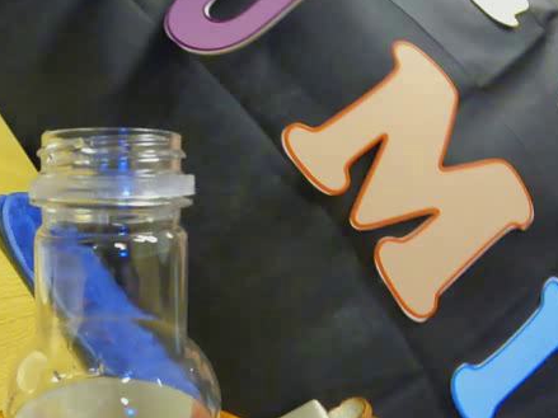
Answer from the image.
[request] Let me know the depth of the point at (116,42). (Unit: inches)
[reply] ~20.3 inches
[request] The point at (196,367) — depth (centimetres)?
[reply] ~9.7 centimetres
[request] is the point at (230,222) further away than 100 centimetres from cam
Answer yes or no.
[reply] no
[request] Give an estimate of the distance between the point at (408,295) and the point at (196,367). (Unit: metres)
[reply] ~0.437 metres
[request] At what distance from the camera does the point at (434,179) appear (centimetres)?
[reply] ~50.2 centimetres
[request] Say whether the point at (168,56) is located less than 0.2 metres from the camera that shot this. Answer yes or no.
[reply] no
